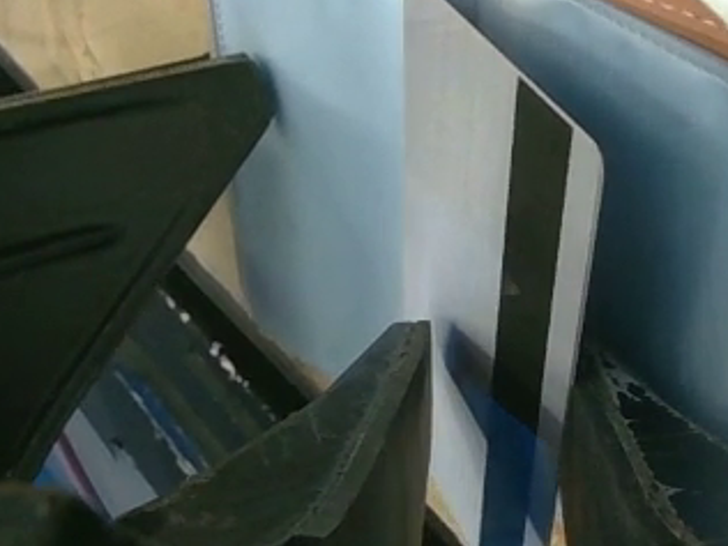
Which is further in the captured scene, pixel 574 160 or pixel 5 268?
pixel 5 268

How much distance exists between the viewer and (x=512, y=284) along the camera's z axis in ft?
0.425

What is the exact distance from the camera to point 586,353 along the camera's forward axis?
124mm

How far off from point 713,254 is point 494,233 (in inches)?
1.19

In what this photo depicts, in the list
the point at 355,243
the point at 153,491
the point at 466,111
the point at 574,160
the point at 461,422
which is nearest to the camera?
the point at 574,160

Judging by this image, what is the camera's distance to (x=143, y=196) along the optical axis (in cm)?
17.7

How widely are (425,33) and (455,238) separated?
2.9 centimetres

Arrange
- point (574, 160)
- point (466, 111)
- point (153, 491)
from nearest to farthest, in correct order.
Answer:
point (574, 160)
point (466, 111)
point (153, 491)

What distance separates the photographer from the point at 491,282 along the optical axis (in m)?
0.134

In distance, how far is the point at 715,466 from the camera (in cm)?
8.7

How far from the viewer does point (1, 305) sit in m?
0.172

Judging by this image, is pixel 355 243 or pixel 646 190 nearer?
pixel 646 190

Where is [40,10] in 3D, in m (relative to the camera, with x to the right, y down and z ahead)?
(-0.101, -0.084, 0.325)

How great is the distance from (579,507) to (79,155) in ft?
0.341

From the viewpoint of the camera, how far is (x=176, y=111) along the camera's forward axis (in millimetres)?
175

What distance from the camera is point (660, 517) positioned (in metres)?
0.075

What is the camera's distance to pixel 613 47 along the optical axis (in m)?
0.117

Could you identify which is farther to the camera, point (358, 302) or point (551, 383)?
point (358, 302)

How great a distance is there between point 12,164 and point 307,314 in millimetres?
64

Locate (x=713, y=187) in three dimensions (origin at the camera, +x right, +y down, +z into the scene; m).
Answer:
(0.040, -0.010, 0.109)

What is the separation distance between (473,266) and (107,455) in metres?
0.337

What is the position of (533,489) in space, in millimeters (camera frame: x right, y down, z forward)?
(23, 29, 137)
